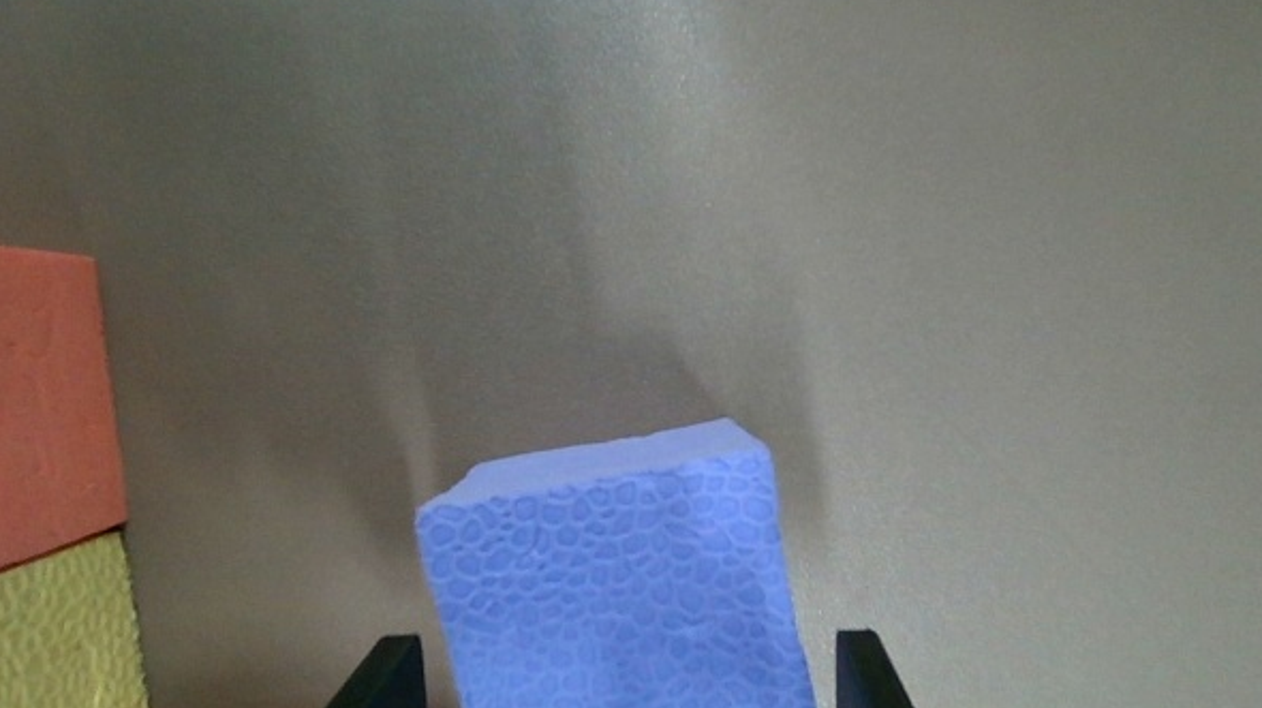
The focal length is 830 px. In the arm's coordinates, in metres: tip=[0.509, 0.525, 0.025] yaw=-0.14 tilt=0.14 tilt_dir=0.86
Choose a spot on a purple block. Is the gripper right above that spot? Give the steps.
Purple block: pixel (623, 662)
Spot straight below the gripper: (630, 653)
Offset right in the image: about -0.003 m
Offset up in the image: about 0.011 m
Image right, in the arm's axes = (cos(yaw), sin(yaw)) = (cos(-0.14), sin(-0.14)) = (0.990, -0.140)
Image up, in the arm's axes = (-sin(yaw), cos(yaw)) = (0.140, 0.990)
Move = offset right * image right + offset up * image up = -0.003 * (0.990, -0.140) + 0.011 * (0.140, 0.990) = (-0.001, 0.011) m
Goal = tip + move = (0.509, 0.525) + (-0.001, 0.011) = (0.508, 0.536) m
Distance to move = sqrt((-0.001)^2 + 0.011^2) = 0.011 m
Lined up (within 0.02 m)? 0.011 < 0.02, so yes
